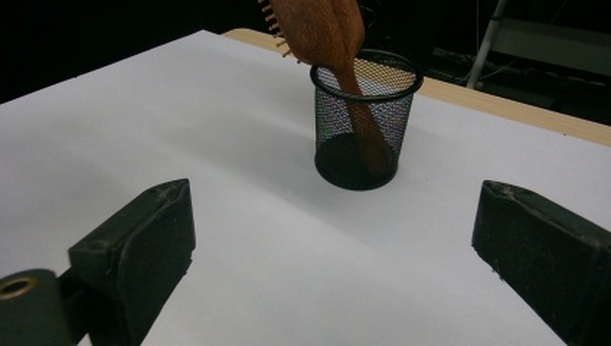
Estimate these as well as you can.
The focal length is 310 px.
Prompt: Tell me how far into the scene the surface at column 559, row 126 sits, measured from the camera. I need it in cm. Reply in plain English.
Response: Measured from the camera, the surface at column 559, row 126 is 39.1 cm away.

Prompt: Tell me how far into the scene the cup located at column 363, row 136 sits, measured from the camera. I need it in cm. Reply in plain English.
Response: Measured from the camera, the cup located at column 363, row 136 is 24.8 cm away.

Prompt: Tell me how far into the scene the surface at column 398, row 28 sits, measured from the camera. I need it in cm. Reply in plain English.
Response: Measured from the camera, the surface at column 398, row 28 is 167.9 cm away.

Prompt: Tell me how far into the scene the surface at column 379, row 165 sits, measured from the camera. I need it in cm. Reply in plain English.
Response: Measured from the camera, the surface at column 379, row 165 is 27.5 cm away.

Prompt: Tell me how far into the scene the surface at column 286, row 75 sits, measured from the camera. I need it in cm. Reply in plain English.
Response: Measured from the camera, the surface at column 286, row 75 is 46.4 cm away.

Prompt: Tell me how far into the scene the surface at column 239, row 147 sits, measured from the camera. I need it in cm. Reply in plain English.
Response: Measured from the camera, the surface at column 239, row 147 is 34.1 cm away.

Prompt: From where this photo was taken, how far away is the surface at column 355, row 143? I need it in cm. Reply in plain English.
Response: In this image, the depth of the surface at column 355, row 143 is roughly 25.5 cm.

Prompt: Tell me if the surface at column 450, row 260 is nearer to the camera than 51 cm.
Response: Yes

